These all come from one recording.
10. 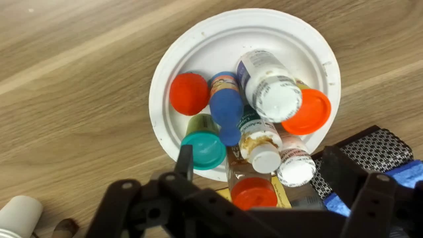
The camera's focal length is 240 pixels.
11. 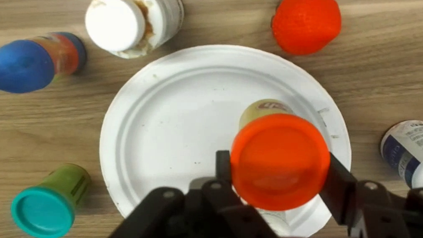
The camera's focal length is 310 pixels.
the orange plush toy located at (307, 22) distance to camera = 19.7 cm
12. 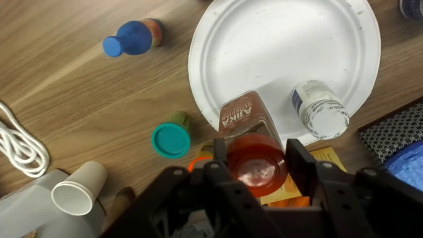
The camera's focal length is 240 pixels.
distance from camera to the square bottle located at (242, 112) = 20.5 cm
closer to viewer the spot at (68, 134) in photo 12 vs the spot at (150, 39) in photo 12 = the spot at (150, 39) in photo 12
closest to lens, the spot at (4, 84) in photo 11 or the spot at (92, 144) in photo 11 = the spot at (4, 84) in photo 11
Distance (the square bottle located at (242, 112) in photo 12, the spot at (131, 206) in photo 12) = 13.1 cm
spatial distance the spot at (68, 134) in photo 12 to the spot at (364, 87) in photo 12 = 42.6 cm
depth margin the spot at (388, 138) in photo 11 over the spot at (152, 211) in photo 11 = 15.1 cm
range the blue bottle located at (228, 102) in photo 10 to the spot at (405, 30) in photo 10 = 21.5 cm
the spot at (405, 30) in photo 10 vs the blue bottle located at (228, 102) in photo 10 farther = the spot at (405, 30) in photo 10
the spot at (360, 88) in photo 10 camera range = 29.7 cm
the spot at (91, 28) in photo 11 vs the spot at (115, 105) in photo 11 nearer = the spot at (91, 28) in photo 11
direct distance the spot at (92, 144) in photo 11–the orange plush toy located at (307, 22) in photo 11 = 21.6 cm
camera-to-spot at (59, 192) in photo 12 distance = 35.5 cm
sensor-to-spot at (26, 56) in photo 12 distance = 33.6 cm
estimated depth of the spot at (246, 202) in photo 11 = 15.4 cm
